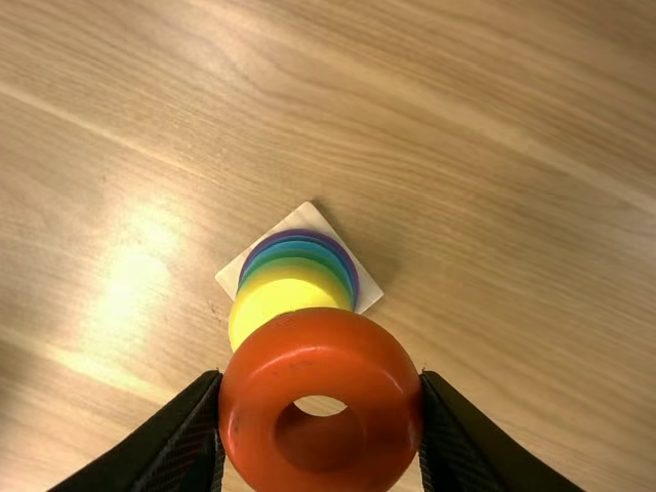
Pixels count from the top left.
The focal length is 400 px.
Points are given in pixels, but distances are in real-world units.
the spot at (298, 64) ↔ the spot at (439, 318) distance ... 21.0 cm
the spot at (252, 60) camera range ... 27.7 cm
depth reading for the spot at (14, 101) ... 27.5 cm
